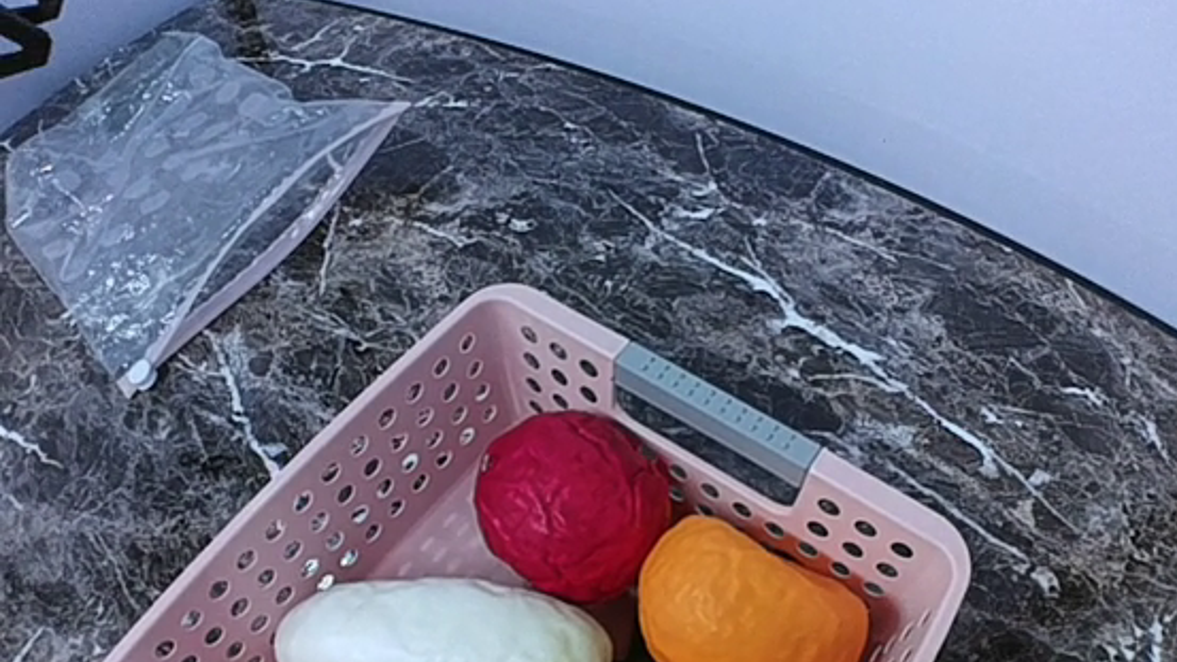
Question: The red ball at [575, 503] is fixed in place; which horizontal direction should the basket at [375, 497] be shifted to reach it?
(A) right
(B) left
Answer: (A) right

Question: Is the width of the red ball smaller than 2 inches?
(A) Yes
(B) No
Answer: (B) No

